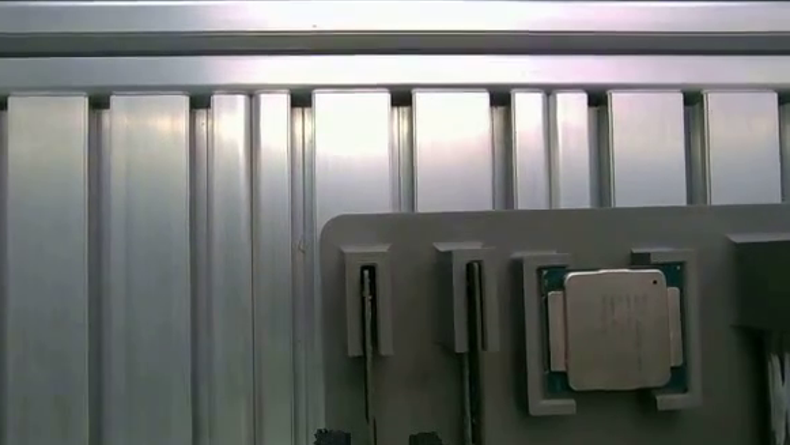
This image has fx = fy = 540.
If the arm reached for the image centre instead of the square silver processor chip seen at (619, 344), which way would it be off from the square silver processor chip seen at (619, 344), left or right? left
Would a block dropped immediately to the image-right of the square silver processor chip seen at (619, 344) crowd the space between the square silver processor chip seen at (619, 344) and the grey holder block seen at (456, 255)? no
